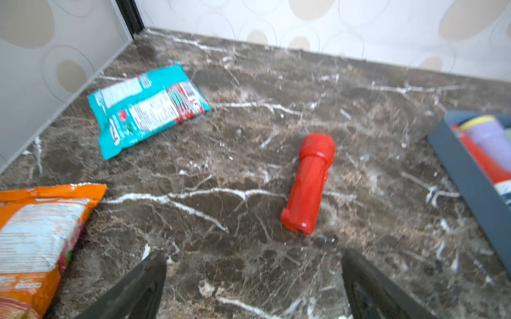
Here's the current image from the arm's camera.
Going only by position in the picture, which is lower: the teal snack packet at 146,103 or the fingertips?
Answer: The fingertips
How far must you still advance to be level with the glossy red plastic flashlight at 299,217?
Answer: 3.3 inches
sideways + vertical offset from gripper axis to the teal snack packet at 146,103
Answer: Left 6.5 inches; up 1.4 inches
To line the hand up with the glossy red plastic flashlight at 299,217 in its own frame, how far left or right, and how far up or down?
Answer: Right 2.0 inches; down 2.1 inches
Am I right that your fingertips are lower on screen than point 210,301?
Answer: No
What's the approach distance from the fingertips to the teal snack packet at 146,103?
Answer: 8.7 inches
